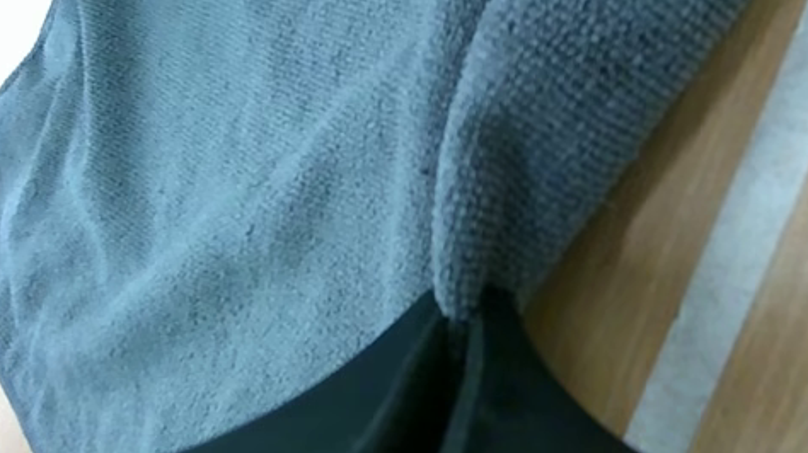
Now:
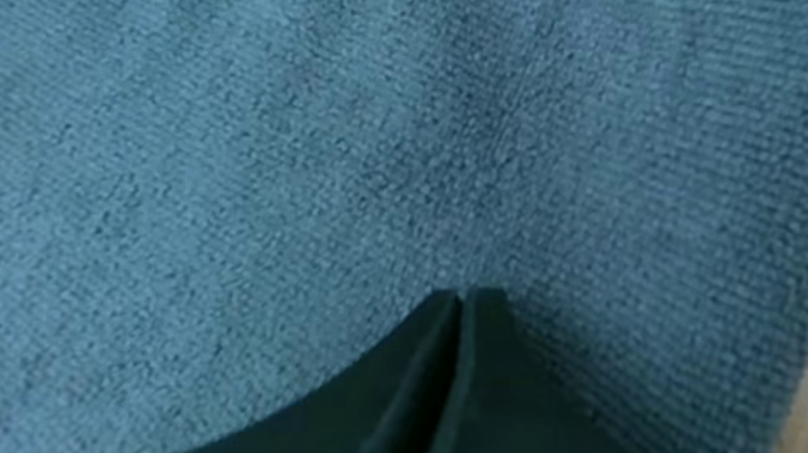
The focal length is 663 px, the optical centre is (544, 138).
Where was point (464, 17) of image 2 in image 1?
out of view
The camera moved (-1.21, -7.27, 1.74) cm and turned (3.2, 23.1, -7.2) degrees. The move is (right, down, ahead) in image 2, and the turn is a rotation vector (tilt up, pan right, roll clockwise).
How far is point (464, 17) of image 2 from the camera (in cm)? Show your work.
Match in image 1: out of view, so can't triangulate
Estimated depth ≈ 12.3 cm
